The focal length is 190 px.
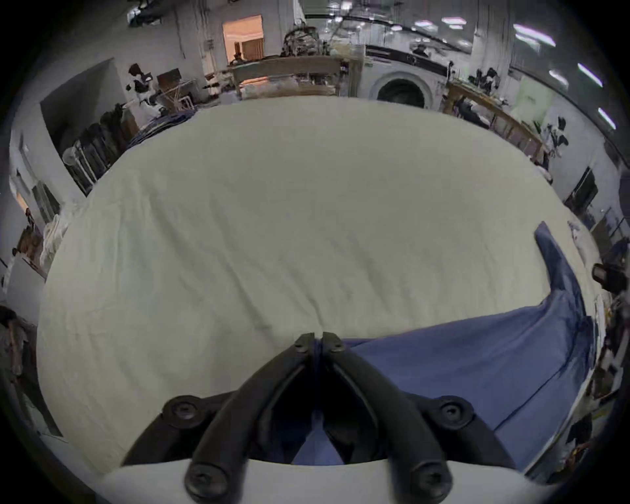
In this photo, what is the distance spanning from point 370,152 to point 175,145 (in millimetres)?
472

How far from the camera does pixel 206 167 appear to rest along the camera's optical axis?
26.7cm

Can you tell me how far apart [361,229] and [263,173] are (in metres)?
0.164

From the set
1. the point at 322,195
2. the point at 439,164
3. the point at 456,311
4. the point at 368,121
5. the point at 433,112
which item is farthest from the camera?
the point at 433,112

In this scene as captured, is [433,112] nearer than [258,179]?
No

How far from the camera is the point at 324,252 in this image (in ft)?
0.613

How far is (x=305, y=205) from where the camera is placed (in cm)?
22.0

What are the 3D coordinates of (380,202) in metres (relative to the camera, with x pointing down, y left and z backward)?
(-0.064, -0.084, -0.226)

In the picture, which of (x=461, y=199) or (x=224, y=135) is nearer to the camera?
(x=461, y=199)

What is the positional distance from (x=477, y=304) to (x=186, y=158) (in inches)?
20.96

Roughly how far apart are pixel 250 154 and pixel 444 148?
439 millimetres

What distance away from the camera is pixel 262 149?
0.961 ft

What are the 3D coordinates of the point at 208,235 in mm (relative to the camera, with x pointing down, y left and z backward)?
(-19, 122, -192)

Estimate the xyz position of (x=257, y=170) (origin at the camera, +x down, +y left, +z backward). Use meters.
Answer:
(-0.125, 0.088, -0.258)

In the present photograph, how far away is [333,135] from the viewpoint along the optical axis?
0.328m

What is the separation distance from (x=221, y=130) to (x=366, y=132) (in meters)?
0.349

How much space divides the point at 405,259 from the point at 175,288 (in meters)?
0.249

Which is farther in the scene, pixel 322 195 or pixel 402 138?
pixel 402 138

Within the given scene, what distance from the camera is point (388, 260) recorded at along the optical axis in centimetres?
18.4

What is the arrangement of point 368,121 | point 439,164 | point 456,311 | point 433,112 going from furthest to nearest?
point 433,112
point 368,121
point 439,164
point 456,311

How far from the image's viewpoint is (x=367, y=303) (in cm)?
16.3

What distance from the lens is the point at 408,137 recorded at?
0.348 meters

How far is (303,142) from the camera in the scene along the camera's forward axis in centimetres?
30.6
